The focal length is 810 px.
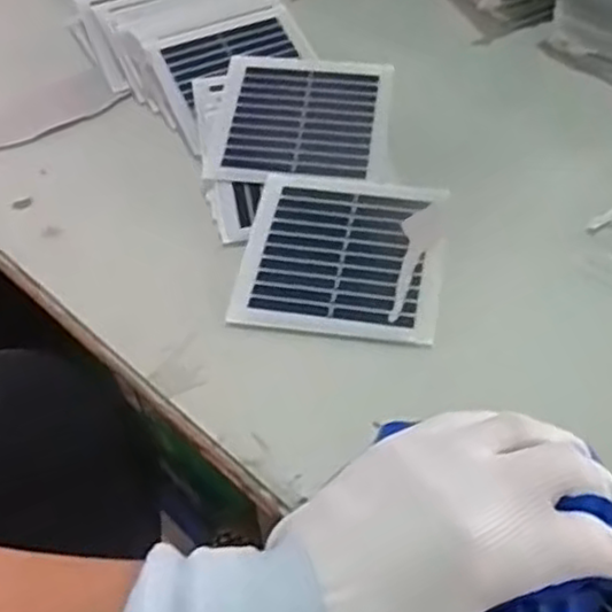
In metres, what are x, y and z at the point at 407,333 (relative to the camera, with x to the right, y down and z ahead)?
(0.046, 0.012, 0.366)

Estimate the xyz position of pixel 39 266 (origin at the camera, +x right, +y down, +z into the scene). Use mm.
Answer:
(-134, -20, 414)

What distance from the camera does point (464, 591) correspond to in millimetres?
233

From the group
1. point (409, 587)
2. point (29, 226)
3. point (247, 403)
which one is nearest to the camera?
point (409, 587)

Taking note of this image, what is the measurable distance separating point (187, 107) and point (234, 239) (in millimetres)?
114

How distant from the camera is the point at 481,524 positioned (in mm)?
236

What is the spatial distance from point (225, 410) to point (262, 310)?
2.18 inches

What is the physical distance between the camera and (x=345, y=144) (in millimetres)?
440

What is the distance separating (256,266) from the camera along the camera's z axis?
0.394 m

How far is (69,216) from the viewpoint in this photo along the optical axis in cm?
43.5

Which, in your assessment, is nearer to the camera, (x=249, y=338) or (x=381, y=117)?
(x=249, y=338)

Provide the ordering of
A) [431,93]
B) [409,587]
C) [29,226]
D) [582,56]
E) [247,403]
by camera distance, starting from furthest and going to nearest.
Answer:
1. [431,93]
2. [582,56]
3. [29,226]
4. [247,403]
5. [409,587]

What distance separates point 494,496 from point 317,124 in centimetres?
26.6

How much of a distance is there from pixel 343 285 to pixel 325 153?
90mm

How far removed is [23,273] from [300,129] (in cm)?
16.5

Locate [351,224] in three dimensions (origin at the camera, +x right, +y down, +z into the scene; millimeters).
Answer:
(23, -41, 405)

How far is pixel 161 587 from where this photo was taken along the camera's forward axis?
25.1 centimetres

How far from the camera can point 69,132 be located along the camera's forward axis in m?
0.484

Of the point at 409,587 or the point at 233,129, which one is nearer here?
the point at 409,587

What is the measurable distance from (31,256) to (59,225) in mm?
23

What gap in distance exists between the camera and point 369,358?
36.0 centimetres

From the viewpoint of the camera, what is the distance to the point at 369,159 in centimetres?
43.4

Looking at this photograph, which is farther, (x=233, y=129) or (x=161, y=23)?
(x=161, y=23)
